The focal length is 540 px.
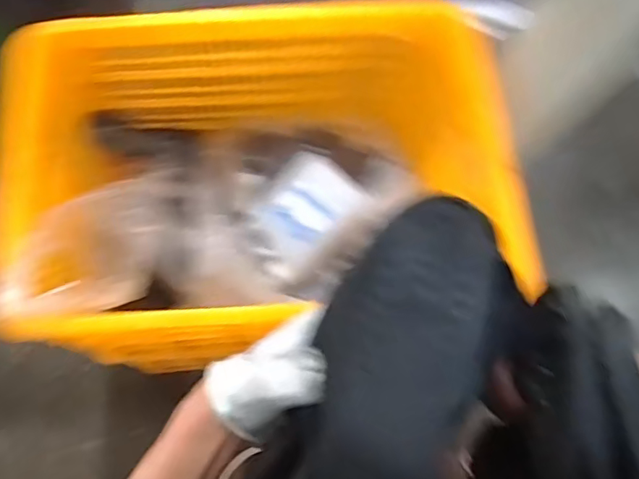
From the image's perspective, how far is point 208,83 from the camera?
2.778ft

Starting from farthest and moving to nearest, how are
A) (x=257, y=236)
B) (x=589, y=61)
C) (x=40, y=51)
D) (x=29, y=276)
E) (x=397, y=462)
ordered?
(x=257, y=236)
(x=589, y=61)
(x=40, y=51)
(x=29, y=276)
(x=397, y=462)

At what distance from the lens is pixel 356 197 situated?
2.808ft

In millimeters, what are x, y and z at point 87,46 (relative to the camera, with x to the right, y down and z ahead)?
(-324, -269, 701)

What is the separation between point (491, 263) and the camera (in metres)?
0.292

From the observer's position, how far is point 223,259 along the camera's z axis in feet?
2.454

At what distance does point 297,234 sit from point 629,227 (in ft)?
3.698

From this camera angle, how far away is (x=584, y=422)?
11.33 inches

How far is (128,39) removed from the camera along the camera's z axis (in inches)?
28.79

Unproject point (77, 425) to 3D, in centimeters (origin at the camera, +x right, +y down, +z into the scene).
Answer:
(-56.5, 42.9, 121.0)

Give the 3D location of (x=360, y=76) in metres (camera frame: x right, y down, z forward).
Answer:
(0.061, -0.261, 0.852)

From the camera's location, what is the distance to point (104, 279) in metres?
0.639

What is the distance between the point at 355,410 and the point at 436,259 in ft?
0.296

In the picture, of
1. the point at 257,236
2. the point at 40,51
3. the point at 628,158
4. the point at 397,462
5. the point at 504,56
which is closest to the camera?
the point at 397,462

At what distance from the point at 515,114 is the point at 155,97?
56.2 cm

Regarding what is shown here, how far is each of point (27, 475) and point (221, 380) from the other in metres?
1.271

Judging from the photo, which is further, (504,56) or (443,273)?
(504,56)

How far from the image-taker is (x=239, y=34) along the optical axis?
0.786 metres

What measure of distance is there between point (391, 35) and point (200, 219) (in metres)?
0.383

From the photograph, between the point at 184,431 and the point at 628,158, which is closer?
the point at 184,431

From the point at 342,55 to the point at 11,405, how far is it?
1.198m

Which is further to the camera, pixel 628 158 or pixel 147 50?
pixel 628 158

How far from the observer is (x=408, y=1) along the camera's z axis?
732mm
